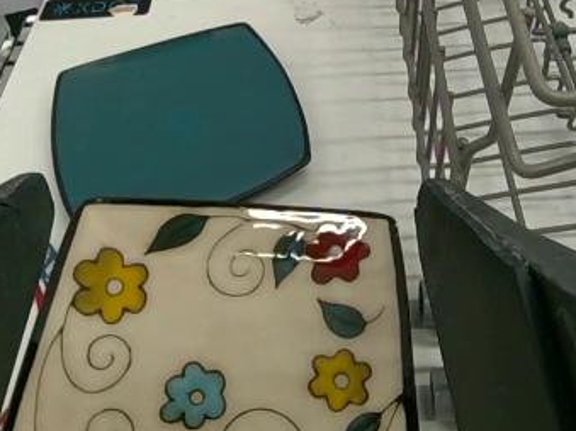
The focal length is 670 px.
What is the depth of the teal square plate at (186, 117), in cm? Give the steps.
Physical span ≈ 18.7 cm
Edge pixels: (52, 157), (296, 96)
Span in the image = √((296 - 52)² + (157 - 96)²) = 252 px
Depth = focal length · physical span / span in the image = 670 · 18.7 / 252 = 49.7 cm
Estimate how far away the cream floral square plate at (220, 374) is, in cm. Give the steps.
Physical span ≈ 20.9 cm
Edge pixels: (33, 359), (410, 359)
Span in the image = 410 - 33 = 377 px
Depth = focal length · physical span / span in the image = 670 · 20.9 / 377 = 37.1 cm
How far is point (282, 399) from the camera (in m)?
0.355
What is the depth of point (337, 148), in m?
0.489
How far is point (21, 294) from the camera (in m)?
0.133
